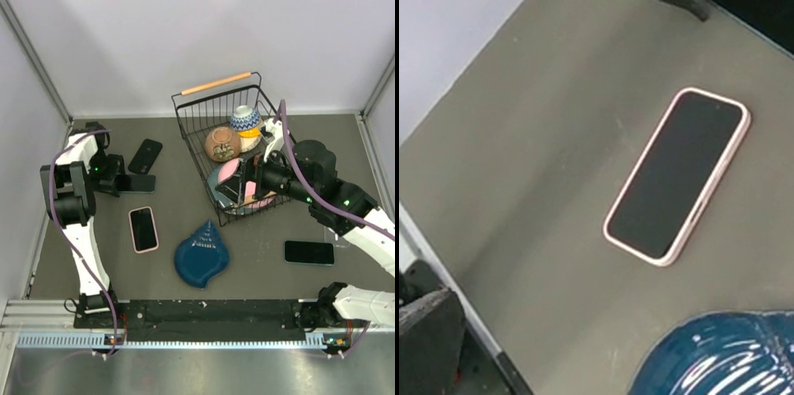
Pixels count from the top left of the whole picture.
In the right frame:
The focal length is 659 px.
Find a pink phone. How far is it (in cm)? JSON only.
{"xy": [677, 176], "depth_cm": 54.8}
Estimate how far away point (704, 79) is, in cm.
58.4
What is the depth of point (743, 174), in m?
0.534
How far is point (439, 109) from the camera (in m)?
0.741
